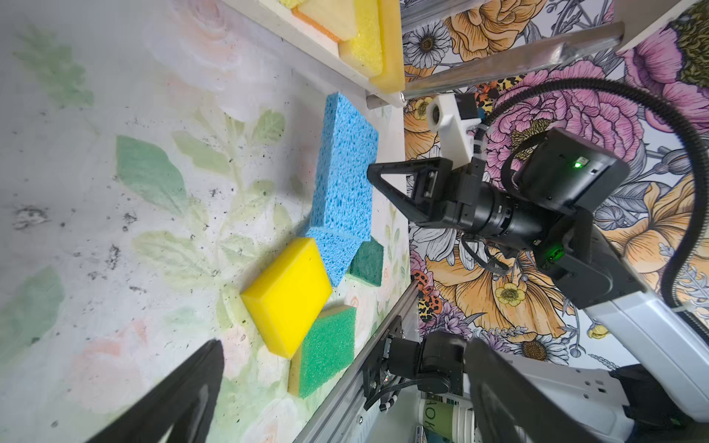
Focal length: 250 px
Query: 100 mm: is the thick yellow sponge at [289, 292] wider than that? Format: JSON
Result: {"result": false}
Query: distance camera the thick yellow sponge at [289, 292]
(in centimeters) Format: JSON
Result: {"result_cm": 22.6}
